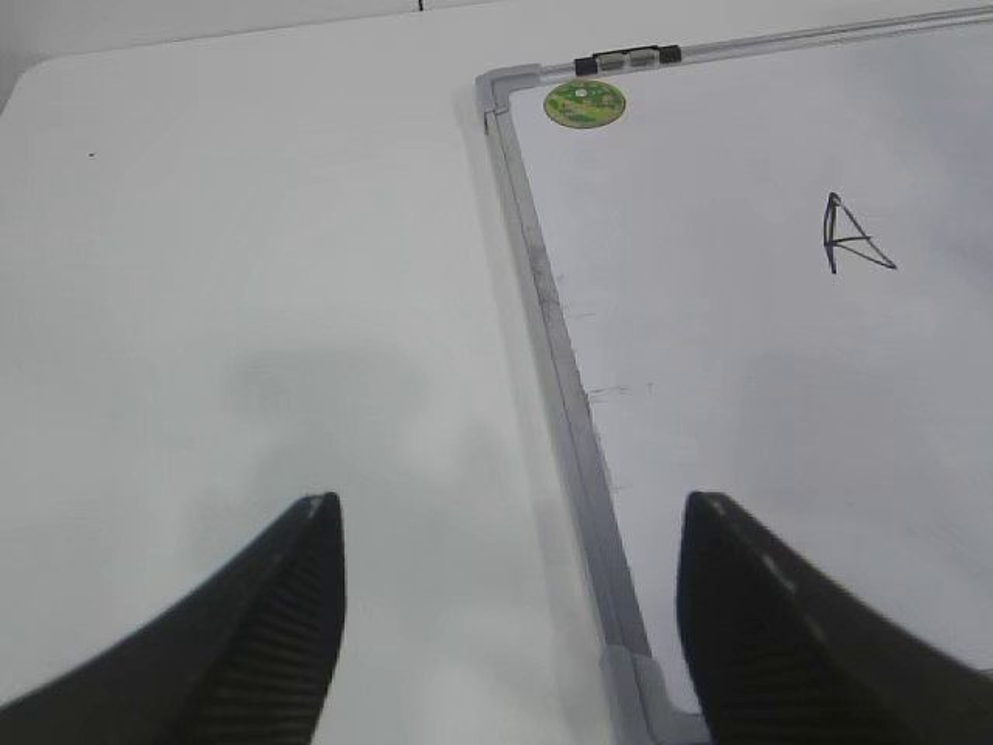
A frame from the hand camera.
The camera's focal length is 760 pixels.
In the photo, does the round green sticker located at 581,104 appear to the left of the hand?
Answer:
No
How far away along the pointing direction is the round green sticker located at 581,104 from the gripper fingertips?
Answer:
17.0 inches
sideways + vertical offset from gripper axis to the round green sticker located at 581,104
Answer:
Right 2.0 inches, then up 1.6 inches
